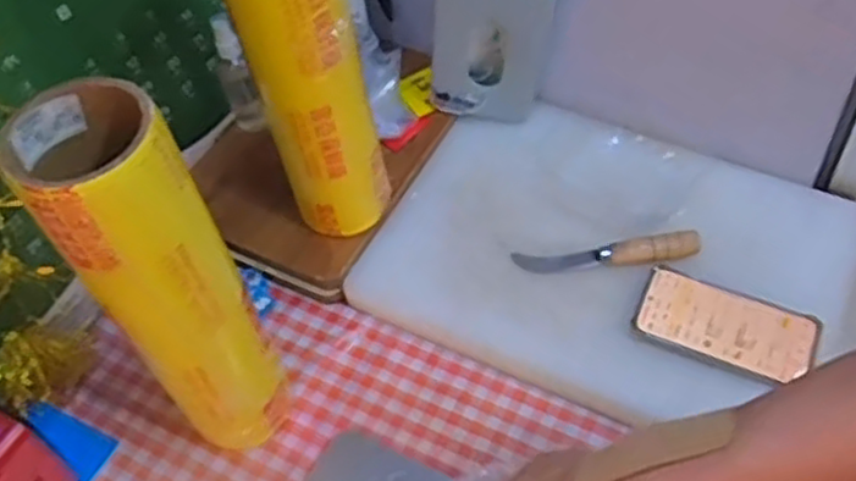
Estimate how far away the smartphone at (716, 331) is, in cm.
77.1
